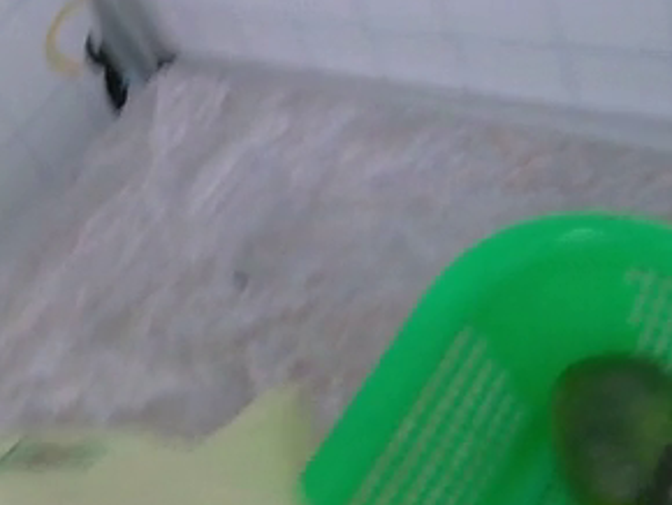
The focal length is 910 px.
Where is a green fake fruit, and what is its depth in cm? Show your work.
Pixel: (619, 406)
Edges: (570, 486), (652, 363)
Size in the image = √((652 - 570)² + (486 - 363)²) = 148 px
Real size ≈ 6.1 cm
Depth = focal length · real size / size in the image = 910 · 6.1 / 148 = 37.5 cm
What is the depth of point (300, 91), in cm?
72.2
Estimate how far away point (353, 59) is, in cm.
71.4
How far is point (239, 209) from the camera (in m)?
0.650
